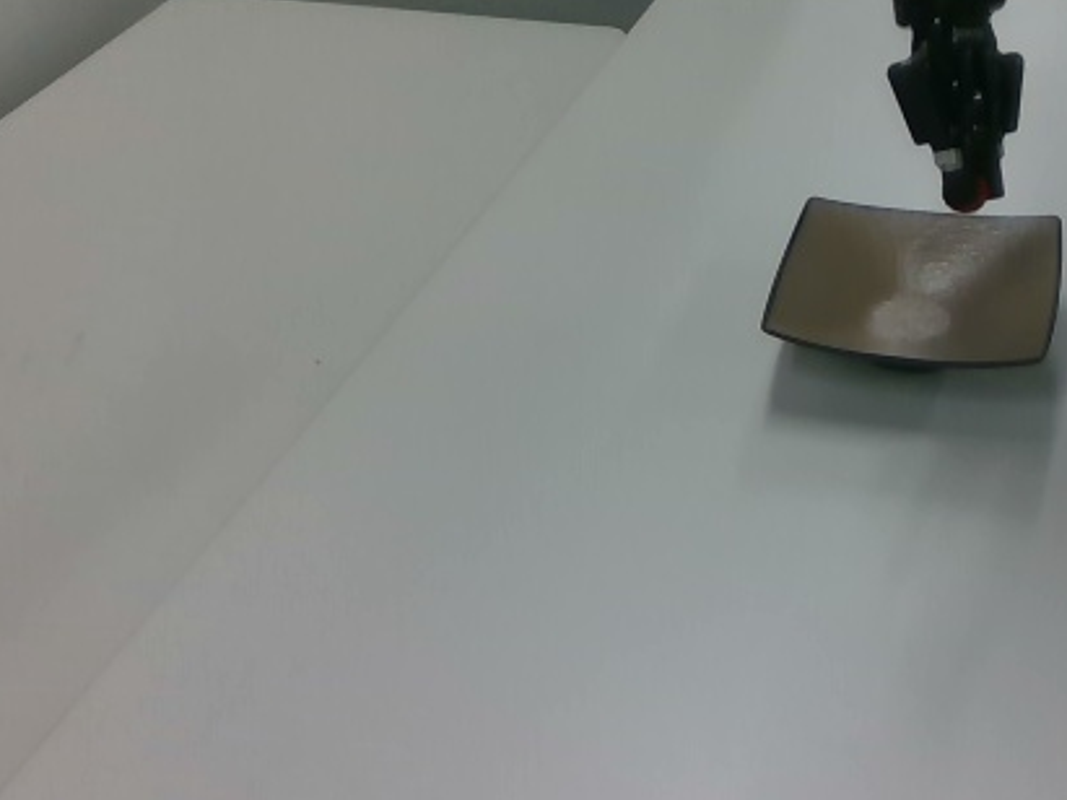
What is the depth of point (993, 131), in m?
1.101
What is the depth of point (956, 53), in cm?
107.1
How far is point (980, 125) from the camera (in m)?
1.129
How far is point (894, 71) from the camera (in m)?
1.055
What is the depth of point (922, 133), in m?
1.068
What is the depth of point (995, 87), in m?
1.093
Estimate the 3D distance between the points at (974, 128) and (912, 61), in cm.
9.4
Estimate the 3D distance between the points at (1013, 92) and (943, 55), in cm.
8.7
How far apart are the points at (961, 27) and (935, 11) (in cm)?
3.1
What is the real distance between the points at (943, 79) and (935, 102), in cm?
2.8
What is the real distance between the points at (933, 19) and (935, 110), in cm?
6.3
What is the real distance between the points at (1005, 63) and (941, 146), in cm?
10.3
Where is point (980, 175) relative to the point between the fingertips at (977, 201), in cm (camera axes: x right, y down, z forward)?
0.5, -2.0, 1.3
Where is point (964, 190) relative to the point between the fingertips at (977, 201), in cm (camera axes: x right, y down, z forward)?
-1.4, -0.4, -2.3
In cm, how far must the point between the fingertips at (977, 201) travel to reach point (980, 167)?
2.8
